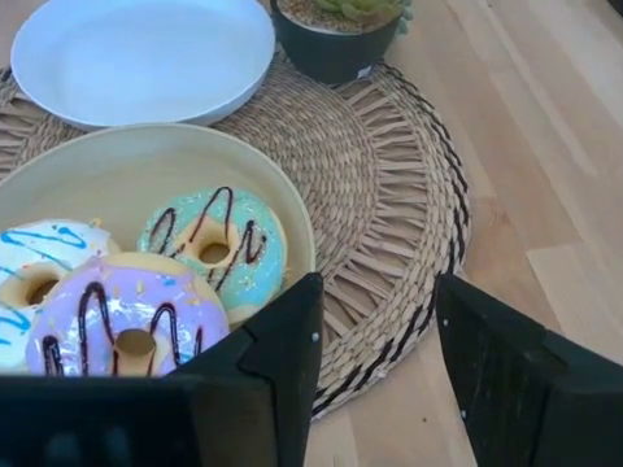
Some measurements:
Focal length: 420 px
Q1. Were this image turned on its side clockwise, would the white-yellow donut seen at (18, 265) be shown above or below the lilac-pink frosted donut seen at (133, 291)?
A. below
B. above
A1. B.

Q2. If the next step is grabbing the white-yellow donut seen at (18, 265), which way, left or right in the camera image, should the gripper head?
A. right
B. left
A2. B.

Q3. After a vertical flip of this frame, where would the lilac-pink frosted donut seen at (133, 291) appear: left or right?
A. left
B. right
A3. A.

